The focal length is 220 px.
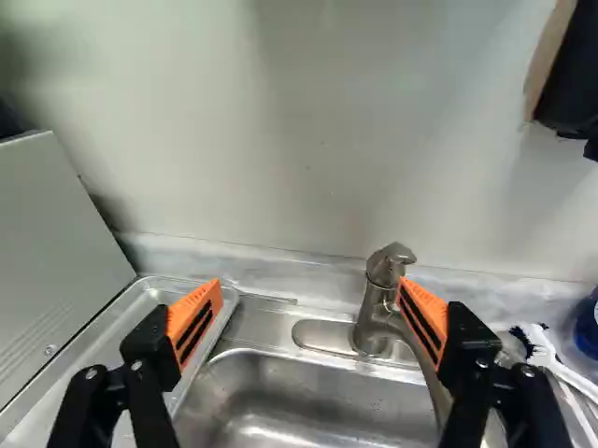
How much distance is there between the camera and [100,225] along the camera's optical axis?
385 mm

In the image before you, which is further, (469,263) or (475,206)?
(469,263)

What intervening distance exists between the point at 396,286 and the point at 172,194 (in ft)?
1.35

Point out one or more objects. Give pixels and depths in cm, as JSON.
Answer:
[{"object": "tap", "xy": [376, 313], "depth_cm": 29.4}]

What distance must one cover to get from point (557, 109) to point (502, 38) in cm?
9.5

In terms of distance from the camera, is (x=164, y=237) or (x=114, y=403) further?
(x=164, y=237)

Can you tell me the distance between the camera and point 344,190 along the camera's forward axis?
1.150 feet

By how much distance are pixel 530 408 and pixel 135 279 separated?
59.2 cm

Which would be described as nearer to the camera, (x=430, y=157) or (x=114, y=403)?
(x=114, y=403)

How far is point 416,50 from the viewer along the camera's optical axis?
0.24 metres

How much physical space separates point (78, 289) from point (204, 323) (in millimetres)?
371

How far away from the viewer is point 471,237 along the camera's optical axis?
355 mm

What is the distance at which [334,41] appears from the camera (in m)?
0.25

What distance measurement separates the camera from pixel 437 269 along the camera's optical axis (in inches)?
15.55

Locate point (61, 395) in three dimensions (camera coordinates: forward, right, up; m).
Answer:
(0.309, -0.361, -0.238)

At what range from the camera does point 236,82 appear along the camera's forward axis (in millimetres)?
292

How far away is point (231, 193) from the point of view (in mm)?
392

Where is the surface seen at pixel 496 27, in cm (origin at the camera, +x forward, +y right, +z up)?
(21.7, 19.5, 21.2)
